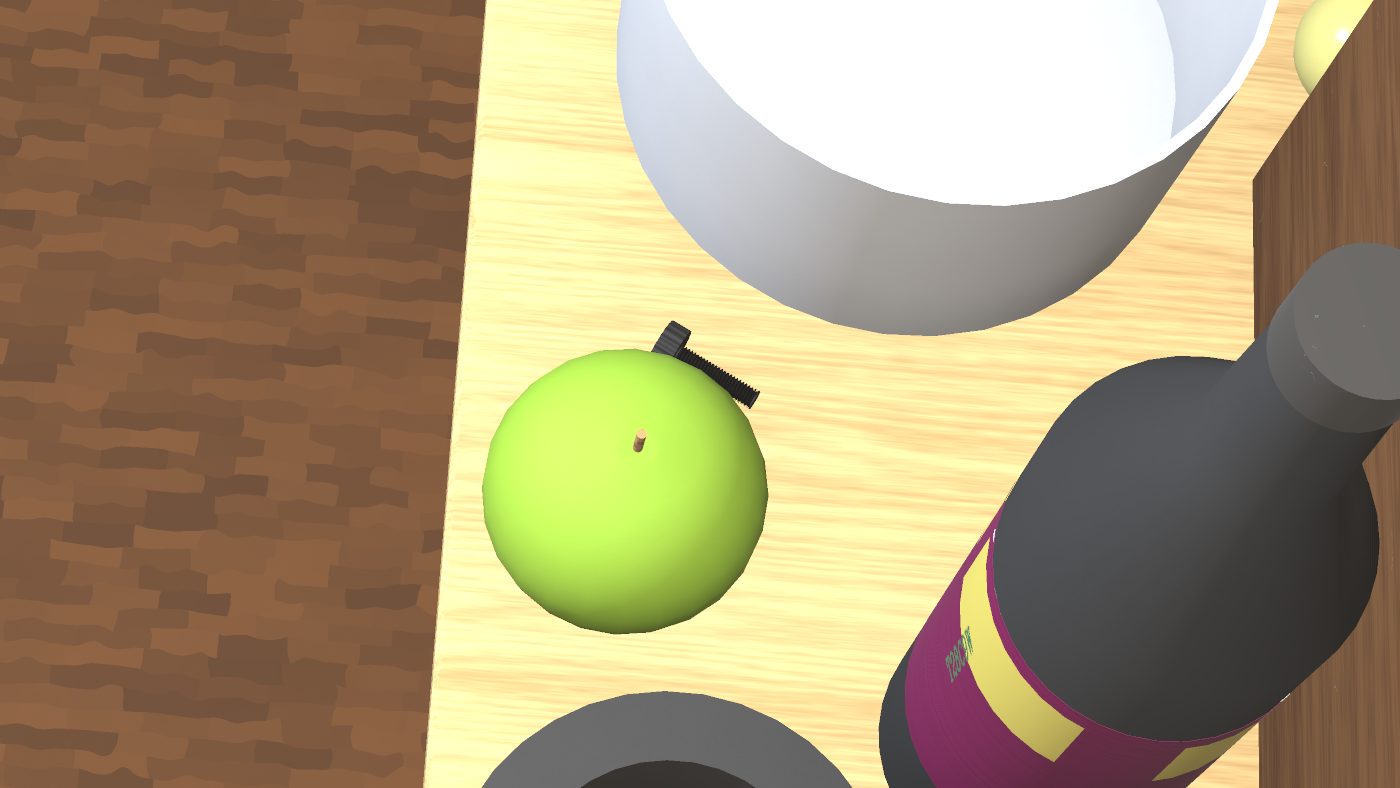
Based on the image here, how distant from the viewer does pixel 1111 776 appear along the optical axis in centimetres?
71.2

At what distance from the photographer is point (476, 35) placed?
1.632 meters

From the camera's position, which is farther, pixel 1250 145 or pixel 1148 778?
pixel 1250 145

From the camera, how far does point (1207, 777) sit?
0.836 metres

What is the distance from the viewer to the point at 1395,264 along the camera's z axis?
55.8 cm

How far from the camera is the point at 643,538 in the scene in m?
0.776

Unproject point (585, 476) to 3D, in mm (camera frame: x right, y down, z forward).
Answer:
(-28, 20, 776)

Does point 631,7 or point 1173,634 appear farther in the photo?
point 631,7

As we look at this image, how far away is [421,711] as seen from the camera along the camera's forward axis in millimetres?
1502

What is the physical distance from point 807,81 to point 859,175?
0.115m

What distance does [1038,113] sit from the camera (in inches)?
35.27

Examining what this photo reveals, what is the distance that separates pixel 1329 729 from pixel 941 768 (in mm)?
97

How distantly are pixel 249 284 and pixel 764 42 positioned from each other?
2.359ft

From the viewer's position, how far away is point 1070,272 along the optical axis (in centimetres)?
85.5

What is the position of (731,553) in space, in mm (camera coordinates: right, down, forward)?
(8, 40, 791)

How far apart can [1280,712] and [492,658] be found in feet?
0.681

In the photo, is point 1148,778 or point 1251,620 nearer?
point 1251,620
